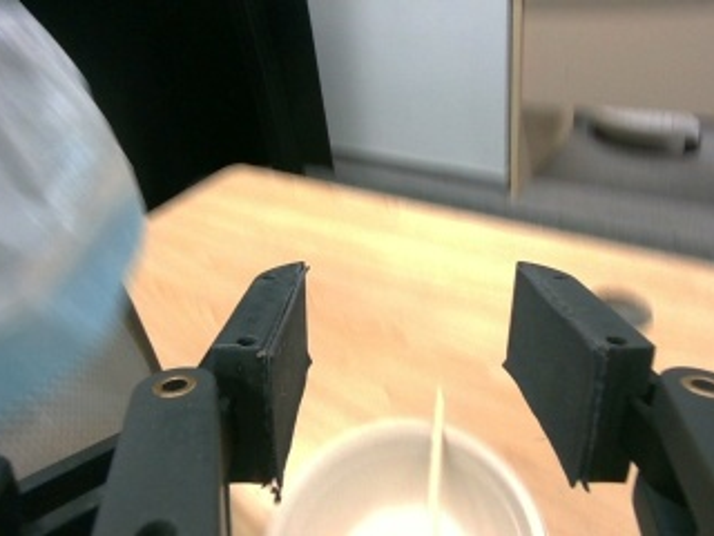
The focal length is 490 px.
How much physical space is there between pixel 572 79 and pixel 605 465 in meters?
1.501

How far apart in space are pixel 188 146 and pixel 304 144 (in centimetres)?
39.3

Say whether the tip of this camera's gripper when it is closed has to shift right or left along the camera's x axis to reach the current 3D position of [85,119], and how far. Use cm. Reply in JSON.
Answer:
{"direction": "left", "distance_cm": 11.1}

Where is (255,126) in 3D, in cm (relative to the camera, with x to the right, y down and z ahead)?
(-36.2, -50.7, 174.2)

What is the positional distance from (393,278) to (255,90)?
53.58 inches

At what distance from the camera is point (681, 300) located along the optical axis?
379mm

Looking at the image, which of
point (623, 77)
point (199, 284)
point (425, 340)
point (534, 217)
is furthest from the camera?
point (534, 217)

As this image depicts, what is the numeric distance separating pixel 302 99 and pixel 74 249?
5.126 feet

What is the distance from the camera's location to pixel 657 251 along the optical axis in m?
1.320

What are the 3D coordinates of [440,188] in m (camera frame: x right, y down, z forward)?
(0.312, -0.295, 1.798)

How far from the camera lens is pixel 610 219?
1468 mm

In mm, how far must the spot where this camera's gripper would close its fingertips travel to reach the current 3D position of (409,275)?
352

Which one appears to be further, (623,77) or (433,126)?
(433,126)

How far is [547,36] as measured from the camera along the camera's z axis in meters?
1.321

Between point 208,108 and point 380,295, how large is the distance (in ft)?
4.564

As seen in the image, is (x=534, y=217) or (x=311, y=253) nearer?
(x=311, y=253)

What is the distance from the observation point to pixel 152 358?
29.7 centimetres

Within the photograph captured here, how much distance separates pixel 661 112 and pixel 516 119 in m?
0.405

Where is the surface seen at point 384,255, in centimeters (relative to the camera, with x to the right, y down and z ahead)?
(2.9, -1.3, 49.6)

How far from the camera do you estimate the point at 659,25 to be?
1147 mm

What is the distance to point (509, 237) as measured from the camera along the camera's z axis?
48.5cm

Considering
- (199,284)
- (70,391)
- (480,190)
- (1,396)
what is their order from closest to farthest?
1. (1,396)
2. (70,391)
3. (199,284)
4. (480,190)

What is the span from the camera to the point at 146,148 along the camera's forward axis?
4.973 ft

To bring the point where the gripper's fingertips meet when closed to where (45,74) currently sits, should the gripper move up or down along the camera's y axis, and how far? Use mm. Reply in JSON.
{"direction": "up", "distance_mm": 74}

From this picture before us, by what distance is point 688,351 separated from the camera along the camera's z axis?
33.8 centimetres

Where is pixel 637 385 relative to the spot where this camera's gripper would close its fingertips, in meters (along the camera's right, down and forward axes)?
(0.030, 0.011, -0.042)

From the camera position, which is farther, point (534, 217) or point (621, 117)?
point (621, 117)
